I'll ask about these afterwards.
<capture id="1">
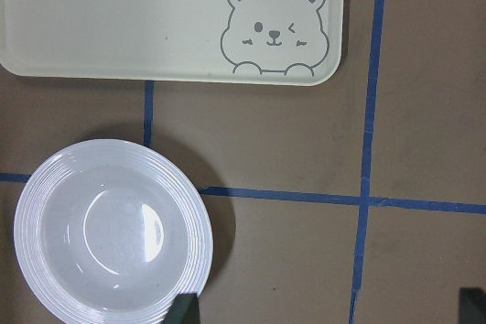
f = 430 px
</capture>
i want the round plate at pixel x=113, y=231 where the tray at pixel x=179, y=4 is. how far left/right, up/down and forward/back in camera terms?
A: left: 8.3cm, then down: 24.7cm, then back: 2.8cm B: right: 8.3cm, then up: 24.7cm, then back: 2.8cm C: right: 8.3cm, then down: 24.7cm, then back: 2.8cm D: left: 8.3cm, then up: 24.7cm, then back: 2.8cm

B

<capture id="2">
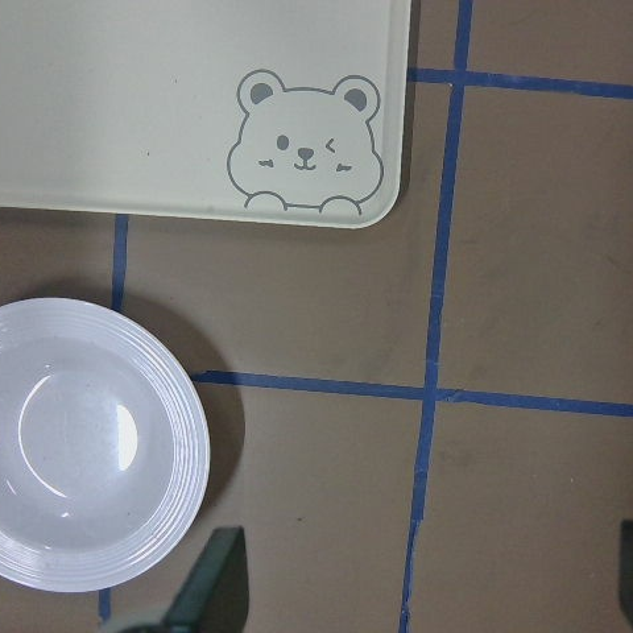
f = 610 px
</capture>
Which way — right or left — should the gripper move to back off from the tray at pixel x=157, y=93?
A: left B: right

B

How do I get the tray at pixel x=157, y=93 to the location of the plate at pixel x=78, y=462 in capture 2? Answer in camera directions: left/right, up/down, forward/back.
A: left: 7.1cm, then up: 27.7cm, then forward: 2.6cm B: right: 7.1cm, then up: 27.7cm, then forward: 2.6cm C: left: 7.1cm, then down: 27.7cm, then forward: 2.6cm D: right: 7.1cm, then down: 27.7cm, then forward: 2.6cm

C

